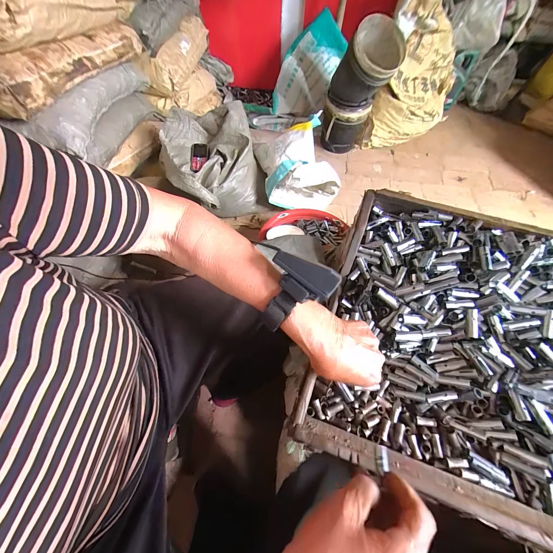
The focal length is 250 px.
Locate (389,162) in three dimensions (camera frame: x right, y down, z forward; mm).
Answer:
(627, -630, 1385)

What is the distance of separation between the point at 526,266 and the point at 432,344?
0.17 m

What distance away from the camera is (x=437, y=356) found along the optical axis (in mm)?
347

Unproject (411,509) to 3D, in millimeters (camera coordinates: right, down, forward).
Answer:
(109, 188, 203)

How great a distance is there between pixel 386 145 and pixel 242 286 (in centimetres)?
151.3

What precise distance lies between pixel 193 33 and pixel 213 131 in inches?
21.79

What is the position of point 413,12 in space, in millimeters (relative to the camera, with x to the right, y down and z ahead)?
(636, -1231, 1167)

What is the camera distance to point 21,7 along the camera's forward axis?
1.674 feet

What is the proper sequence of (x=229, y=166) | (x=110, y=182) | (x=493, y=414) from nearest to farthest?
(x=110, y=182) < (x=493, y=414) < (x=229, y=166)

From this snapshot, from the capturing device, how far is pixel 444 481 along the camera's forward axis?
292 millimetres

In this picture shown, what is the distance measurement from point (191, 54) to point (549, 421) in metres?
1.41

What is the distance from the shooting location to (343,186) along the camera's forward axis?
1321mm

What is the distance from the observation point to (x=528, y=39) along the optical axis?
1.44m

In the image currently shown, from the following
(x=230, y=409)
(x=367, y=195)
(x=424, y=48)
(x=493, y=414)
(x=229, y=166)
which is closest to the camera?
(x=493, y=414)

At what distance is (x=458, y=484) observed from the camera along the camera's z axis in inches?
11.46

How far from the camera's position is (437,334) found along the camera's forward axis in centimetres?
34.7

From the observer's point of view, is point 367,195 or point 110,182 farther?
point 367,195

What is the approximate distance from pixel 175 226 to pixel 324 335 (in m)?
0.20

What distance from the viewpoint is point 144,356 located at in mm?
337

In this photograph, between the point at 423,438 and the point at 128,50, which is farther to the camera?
the point at 128,50

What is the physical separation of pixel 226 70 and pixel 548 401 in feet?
5.62

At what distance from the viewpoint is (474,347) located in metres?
0.34

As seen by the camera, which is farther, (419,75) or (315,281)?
(419,75)
